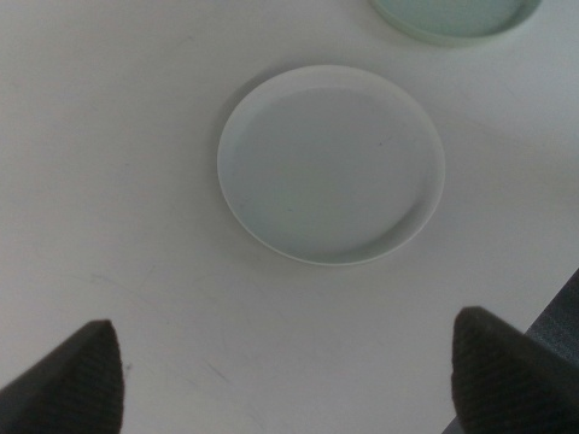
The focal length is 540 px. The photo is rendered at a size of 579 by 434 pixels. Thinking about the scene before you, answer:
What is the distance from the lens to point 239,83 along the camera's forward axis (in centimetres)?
51.9

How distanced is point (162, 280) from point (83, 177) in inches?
4.69

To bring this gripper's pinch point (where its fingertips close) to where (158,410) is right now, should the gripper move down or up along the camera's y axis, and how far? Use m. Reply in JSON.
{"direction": "down", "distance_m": 0.109}

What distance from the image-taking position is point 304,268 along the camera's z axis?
1.442ft

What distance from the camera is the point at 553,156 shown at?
19.38 inches

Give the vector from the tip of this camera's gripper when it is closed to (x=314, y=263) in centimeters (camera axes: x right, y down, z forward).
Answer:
(1.8, 0.7, 30.3)

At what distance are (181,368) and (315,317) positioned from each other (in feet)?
0.352

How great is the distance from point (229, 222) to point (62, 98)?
7.97 inches

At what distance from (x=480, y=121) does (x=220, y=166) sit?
245 millimetres

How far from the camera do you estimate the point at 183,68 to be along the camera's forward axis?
0.525m

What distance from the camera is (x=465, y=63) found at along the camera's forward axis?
1.765ft

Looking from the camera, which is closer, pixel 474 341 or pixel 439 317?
pixel 474 341

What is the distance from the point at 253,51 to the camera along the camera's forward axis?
1.765 ft

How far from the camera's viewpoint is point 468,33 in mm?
557

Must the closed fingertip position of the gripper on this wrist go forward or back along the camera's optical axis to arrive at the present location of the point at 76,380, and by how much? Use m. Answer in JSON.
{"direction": "back", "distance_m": 0.025}

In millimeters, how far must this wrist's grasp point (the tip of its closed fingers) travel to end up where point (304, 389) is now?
297

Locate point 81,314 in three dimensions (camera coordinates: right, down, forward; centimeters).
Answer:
(-16.0, 7.5, 41.7)

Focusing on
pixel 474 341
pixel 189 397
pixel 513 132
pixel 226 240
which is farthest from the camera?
pixel 513 132

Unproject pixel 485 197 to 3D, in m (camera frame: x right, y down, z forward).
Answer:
(0.168, -0.017, 0.473)

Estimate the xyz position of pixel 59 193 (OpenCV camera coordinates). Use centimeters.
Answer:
(-19.5, -2.0, 46.0)

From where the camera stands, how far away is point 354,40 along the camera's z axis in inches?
21.58

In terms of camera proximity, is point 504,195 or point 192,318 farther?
point 504,195

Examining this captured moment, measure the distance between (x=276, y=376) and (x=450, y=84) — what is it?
0.319 meters

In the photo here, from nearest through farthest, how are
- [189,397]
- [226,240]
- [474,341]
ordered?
[474,341] < [189,397] < [226,240]

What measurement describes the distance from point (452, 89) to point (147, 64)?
293 mm

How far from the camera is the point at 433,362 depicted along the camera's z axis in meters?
0.410

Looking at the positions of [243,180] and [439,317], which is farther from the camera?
[243,180]
